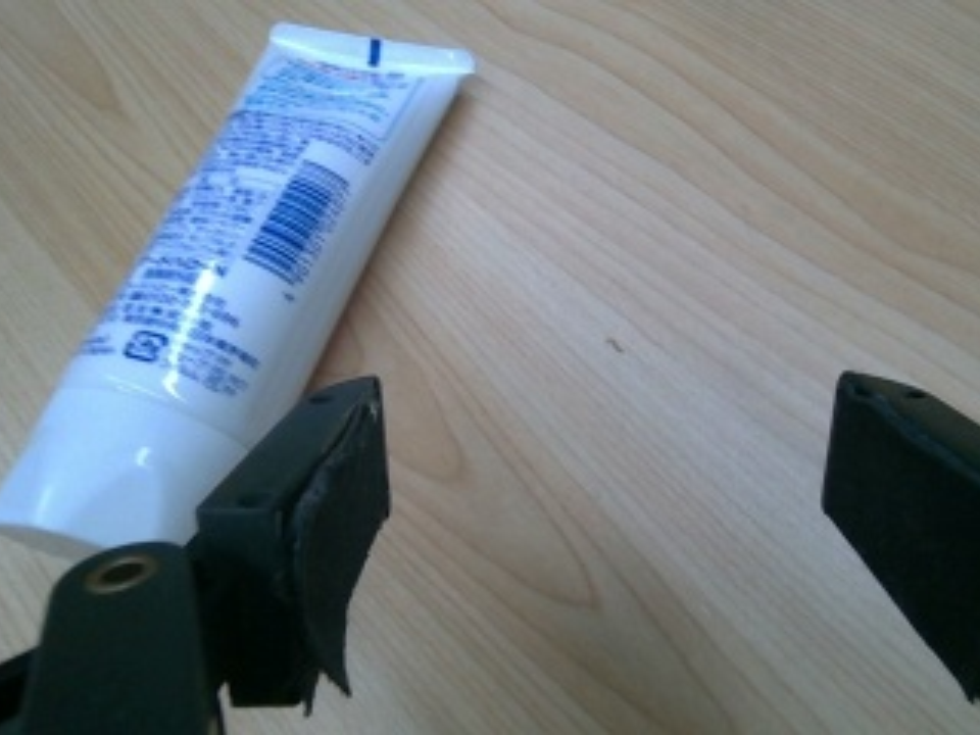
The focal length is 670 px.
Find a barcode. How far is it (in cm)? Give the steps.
Pixel: (283, 252)
Edges: (274, 207), (320, 232)
Size in the image = √((320 − 274)² + (232 − 207)²) = 52 px
Physical size ≈ 1.1 cm
Depth = focal length × physical size ÷ size in the image = 670 × 1.1 ÷ 52 = 14.2 cm
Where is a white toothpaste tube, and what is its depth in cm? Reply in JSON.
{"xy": [188, 375], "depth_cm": 12.2}
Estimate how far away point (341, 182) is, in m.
0.152
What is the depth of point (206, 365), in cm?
12.3
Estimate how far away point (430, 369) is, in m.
0.160
